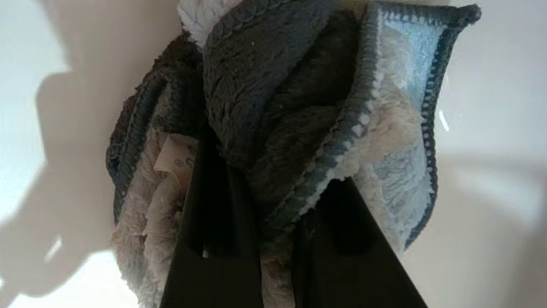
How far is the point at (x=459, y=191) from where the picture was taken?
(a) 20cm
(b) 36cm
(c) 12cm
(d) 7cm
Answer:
(a) 20cm
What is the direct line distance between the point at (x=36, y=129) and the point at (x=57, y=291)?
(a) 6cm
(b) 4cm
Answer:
(a) 6cm
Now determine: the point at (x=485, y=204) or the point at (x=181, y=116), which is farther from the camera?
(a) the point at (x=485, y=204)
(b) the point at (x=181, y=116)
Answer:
(a) the point at (x=485, y=204)
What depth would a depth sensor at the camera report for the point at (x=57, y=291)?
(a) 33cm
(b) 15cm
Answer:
(b) 15cm
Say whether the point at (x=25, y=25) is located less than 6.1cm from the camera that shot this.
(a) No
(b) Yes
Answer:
(a) No
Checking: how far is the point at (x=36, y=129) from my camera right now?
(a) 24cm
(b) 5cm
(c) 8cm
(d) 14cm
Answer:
(d) 14cm
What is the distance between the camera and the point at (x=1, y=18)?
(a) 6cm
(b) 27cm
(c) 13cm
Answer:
(c) 13cm
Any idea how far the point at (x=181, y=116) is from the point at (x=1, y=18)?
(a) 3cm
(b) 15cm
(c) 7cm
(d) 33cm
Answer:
(c) 7cm
